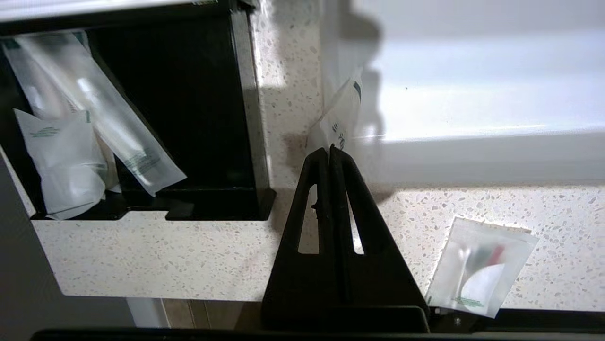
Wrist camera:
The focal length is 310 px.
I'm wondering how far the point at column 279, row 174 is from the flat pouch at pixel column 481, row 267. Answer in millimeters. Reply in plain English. Somewhere around 200 millimeters.
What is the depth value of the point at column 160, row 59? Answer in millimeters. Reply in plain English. It's about 236 millimeters away.
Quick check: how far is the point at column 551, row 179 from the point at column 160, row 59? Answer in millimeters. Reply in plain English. It's about 329 millimeters.
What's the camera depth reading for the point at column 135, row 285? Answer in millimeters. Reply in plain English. I'd say 339 millimeters.
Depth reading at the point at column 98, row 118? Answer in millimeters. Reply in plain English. Roughly 239 millimeters.
